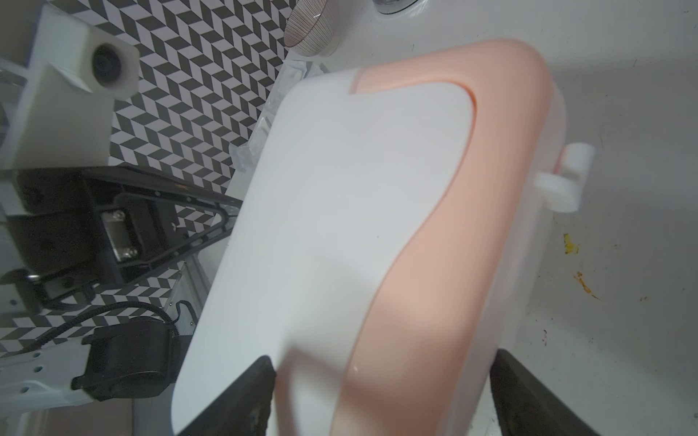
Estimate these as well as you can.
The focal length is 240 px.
If I'm looking through this camera, how far away is point <285, 390>? Reply in plain English. -> Measured from the camera, point <285, 390> is 8.2 cm away.
Let me know the depth of point <157, 382>. Reply in plain English. -> From where the picture was taken, point <157, 382> is about 30.4 cm away.
How far from the camera would you say point <114, 42> is? Reply in plain English. -> As far as I can tell, point <114, 42> is 14.0 cm from the camera.
Estimate how far from the lens point <341, 220> is. Reply in plain English. -> In this image, the depth of point <341, 220> is roughly 9.2 cm.
Estimate how far from the lens point <526, 316> is. Reply in plain English. -> Looking through the camera, point <526, 316> is about 18.0 cm away.
